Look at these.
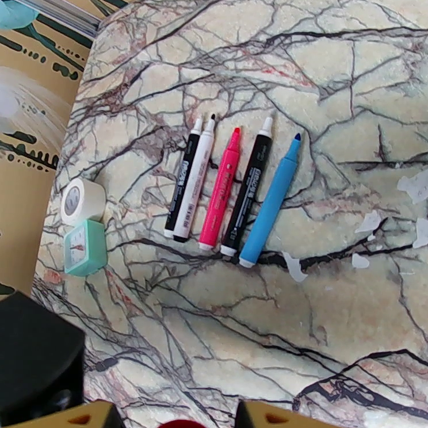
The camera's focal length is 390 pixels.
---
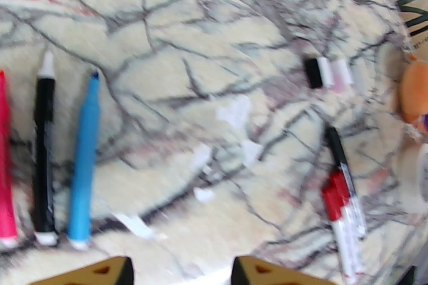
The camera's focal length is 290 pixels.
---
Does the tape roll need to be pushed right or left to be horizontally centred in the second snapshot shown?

left

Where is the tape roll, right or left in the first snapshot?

left

